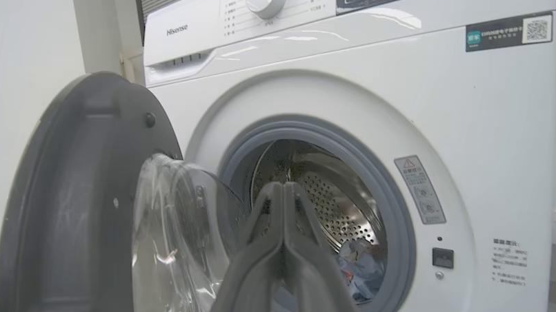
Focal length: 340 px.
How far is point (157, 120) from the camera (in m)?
0.351
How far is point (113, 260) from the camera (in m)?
0.225
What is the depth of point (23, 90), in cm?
141.1
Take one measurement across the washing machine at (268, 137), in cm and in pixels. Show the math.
Physical span ≈ 40.7 cm
Edges: (32, 138), (554, 136)
Apparent span = sqrt((554 - 32)^2 + (138 - 136)^2) = 522 px
